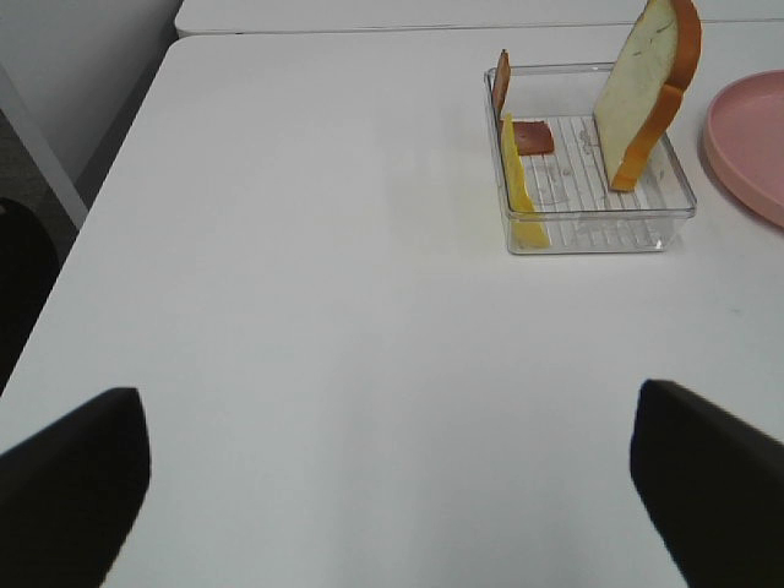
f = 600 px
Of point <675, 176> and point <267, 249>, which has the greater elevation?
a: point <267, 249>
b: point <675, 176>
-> b
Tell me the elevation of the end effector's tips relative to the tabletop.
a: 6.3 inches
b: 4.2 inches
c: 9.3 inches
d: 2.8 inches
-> c
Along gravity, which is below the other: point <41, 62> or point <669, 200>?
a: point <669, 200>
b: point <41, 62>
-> a
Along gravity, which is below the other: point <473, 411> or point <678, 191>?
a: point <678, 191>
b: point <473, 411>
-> b
